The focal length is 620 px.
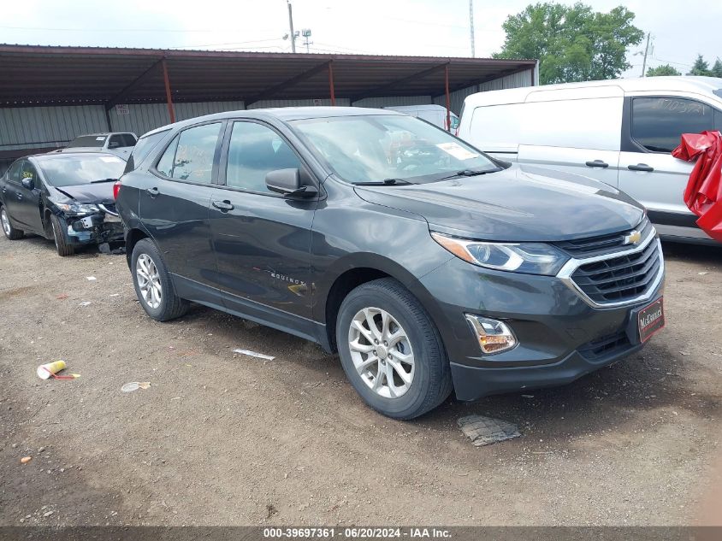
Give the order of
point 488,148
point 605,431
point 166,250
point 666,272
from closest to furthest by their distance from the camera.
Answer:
1. point 605,431
2. point 166,250
3. point 666,272
4. point 488,148

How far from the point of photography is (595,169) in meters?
7.01

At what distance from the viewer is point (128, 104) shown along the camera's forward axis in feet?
85.3

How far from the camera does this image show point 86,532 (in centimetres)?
275

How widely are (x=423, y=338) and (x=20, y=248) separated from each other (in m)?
9.33

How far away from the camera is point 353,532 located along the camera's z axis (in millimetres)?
2615

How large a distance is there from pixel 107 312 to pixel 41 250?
4640mm

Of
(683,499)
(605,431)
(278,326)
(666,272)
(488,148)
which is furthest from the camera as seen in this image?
(488,148)

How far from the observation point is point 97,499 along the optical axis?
299 cm

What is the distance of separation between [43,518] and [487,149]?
6.82m

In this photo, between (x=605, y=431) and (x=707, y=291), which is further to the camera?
(x=707, y=291)

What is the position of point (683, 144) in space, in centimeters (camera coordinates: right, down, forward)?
(325, -128, 630)

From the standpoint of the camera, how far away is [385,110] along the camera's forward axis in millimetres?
4871

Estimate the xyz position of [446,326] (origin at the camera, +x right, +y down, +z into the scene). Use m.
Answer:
(0.42, 0.28, 3.06)

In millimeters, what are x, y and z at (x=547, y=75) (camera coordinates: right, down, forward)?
(20867, -21771, 69610)

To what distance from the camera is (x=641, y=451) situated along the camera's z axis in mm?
3021

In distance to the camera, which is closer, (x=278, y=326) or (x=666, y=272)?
(x=278, y=326)

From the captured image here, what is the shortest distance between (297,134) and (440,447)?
211 cm

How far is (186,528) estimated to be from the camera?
2.73 metres

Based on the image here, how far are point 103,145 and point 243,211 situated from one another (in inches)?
623

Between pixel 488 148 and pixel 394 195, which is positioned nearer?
pixel 394 195

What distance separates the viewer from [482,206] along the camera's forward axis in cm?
328

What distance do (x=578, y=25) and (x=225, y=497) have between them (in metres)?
79.8
